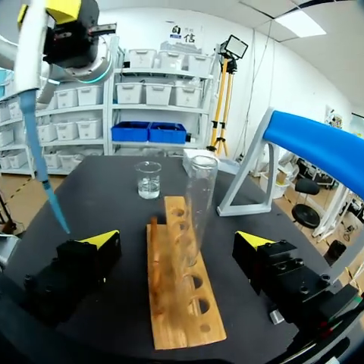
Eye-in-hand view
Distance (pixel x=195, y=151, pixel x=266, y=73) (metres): 2.6
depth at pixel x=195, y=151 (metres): 0.6
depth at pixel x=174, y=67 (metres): 1.4
